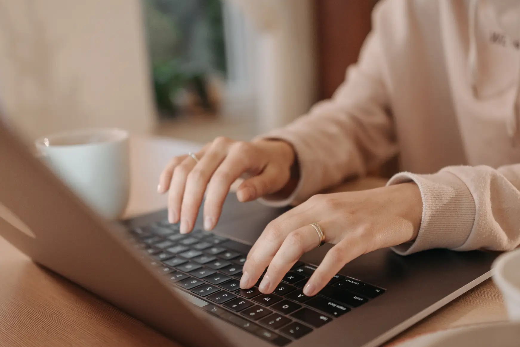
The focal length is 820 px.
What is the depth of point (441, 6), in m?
1.22
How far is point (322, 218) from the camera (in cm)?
78.0
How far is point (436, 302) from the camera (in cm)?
68.4
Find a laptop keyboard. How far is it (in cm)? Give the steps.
Pixel: (246, 306)
Edge pixels: (135, 245), (341, 315)
Size in the image = √((341 - 135)² + (315 - 245)²) = 218 px
Real size ≈ 19.1 cm
Depth = focal length × real size / size in the image = 820 × 19.1 / 218 = 71.8 cm
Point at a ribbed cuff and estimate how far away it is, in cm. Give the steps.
Pixel: (439, 211)
Edge pixels: (439, 171), (441, 248)
Size in the image = √((441 - 439)² + (248 - 171)²) = 77 px
Real size ≈ 7.3 cm
Depth = focal length × real size / size in the image = 820 × 7.3 / 77 = 77.7 cm
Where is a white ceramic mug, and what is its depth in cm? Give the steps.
Pixel: (92, 166)
Edge pixels: (53, 134), (127, 199)
Size in the image = √((127 - 53)² + (199 - 134)²) = 98 px
Real size ≈ 11.2 cm
Depth = focal length × real size / size in the image = 820 × 11.2 / 98 = 93.7 cm
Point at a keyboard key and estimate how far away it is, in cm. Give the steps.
Pixel: (343, 296)
Edge pixels: (320, 290), (365, 302)
Size in the image = √((365 - 320)² + (302 - 290)²) = 47 px
Real size ≈ 4.0 cm
Depth = focal length × real size / size in the image = 820 × 4.0 / 47 = 69.8 cm
